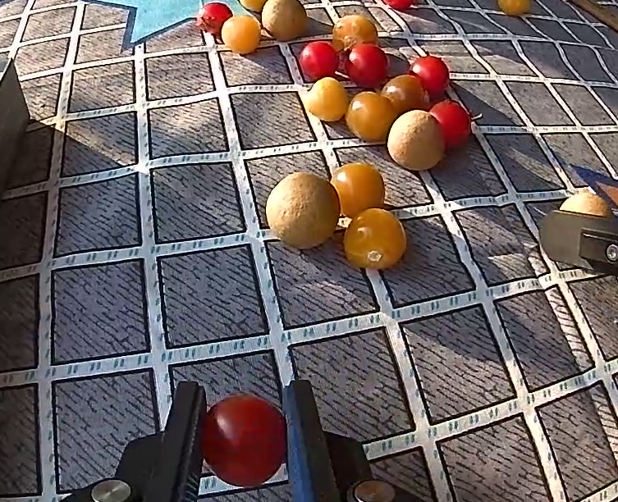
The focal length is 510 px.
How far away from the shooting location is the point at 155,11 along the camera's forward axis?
280 millimetres

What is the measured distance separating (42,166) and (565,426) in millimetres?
233

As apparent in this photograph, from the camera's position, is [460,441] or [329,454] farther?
[460,441]

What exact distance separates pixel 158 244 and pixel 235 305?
0.126ft

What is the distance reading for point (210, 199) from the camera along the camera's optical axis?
196mm

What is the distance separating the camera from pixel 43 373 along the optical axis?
14.6 centimetres

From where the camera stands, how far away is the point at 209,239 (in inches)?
7.28

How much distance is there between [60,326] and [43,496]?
0.193 ft

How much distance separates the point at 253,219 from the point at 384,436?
0.306 feet

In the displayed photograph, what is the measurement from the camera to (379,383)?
0.524 feet

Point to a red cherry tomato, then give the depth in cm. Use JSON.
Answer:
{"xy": [244, 440], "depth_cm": 10.1}

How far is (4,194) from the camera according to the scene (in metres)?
0.19

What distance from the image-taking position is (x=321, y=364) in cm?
16.1

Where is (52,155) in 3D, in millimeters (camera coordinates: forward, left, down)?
(201, 112, -43)

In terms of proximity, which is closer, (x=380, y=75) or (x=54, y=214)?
(x=54, y=214)

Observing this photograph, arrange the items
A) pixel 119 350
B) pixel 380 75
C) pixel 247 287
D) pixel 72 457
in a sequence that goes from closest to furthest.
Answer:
pixel 72 457, pixel 119 350, pixel 247 287, pixel 380 75

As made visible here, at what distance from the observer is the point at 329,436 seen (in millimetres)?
94

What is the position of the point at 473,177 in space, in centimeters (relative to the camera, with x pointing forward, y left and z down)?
(21.9, -7.4, -3.3)
